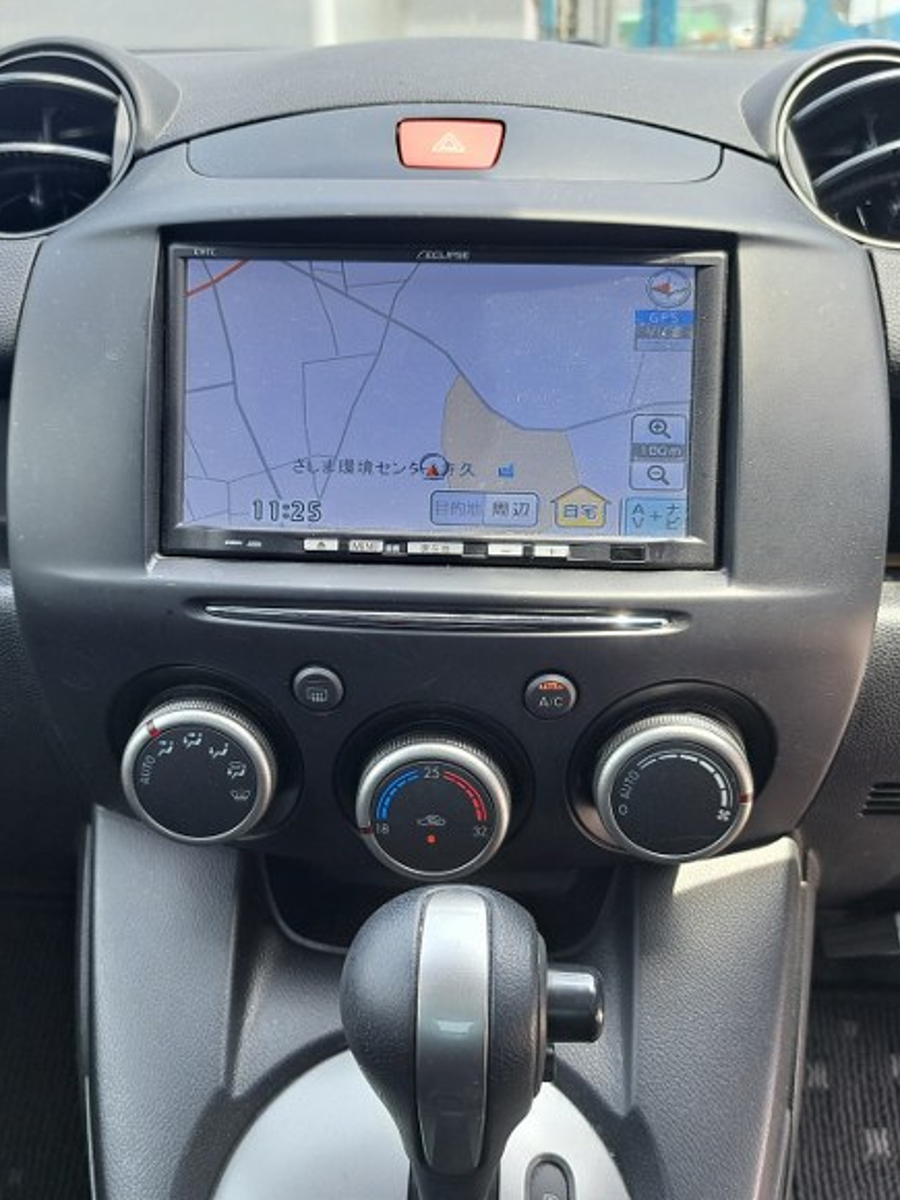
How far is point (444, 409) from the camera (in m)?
0.349
